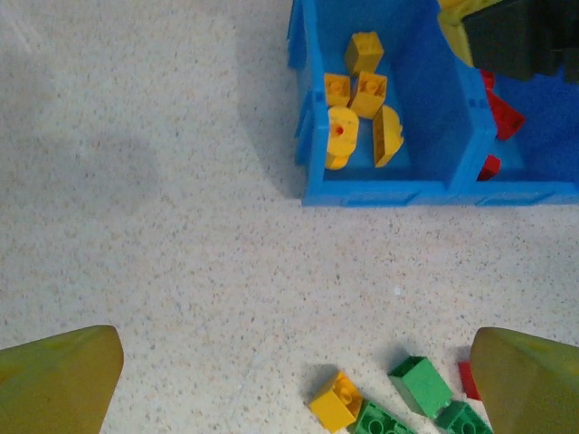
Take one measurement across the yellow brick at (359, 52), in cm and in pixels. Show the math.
Actual span ≈ 4.7 cm
Edges: (345, 56), (383, 48)
Span in pixels = √((383 - 345)² + (56 - 48)²) = 39 px
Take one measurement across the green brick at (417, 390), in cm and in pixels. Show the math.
Actual span ≈ 4.0 cm
Edges: (404, 400), (439, 375)
Span in pixels = √((439 - 404)² + (400 - 375)²) = 43 px
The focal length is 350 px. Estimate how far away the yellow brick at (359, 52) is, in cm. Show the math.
Distance from the camera = focal length · actual span / span in pixels = 350 · 4.7 / 39 = 42.2 cm
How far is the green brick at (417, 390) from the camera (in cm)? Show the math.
Distance from the camera = focal length · actual span / span in pixels = 350 · 4.0 / 43 = 32.6 cm
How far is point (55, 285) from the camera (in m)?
0.320
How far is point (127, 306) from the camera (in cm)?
32.2
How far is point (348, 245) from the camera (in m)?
0.373
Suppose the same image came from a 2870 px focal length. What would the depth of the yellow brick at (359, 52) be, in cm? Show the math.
Distance from the camera = focal length · actual span / span in pixels = 2870 · 4.7 / 39 = 345.9 cm
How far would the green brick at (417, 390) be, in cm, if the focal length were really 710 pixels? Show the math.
Distance from the camera = focal length · actual span / span in pixels = 710 · 4.0 / 43 = 66.0 cm
